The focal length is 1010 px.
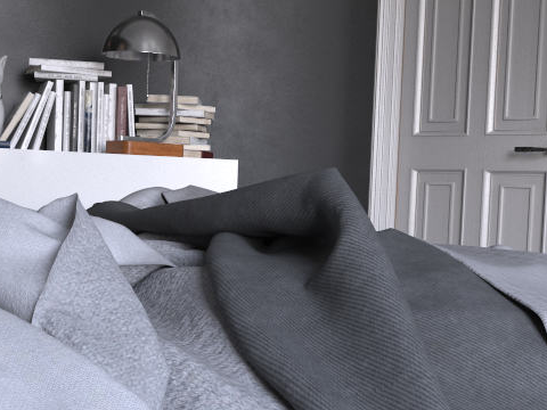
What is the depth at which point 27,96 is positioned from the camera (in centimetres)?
419

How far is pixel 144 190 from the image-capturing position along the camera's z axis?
102 inches

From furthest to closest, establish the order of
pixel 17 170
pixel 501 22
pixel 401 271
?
pixel 501 22
pixel 17 170
pixel 401 271

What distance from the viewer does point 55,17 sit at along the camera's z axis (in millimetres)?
4577

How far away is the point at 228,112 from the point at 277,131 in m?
0.27

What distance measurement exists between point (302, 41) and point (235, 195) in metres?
3.83

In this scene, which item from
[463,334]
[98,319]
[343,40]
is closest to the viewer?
[98,319]

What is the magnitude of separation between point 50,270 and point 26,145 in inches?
133

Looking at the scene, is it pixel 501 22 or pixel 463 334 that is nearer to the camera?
pixel 463 334

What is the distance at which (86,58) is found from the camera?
4634mm

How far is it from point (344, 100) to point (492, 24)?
32.7 inches

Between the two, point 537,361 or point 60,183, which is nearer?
point 537,361

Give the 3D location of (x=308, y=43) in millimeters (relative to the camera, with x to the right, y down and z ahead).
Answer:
(172, -796, 5020)

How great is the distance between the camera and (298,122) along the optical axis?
198 inches

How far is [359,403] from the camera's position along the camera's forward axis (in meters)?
0.87

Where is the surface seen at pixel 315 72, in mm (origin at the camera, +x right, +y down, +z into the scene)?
(207, -658, 5039)

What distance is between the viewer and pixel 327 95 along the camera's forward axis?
507 cm

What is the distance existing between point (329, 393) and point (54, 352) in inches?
9.4

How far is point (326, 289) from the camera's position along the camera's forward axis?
3.32 feet

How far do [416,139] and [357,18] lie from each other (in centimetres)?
68

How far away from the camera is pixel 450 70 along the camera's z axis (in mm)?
4959

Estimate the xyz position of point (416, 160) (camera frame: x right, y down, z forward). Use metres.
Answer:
(0.72, -0.23, 5.11)

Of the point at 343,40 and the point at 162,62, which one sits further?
the point at 343,40
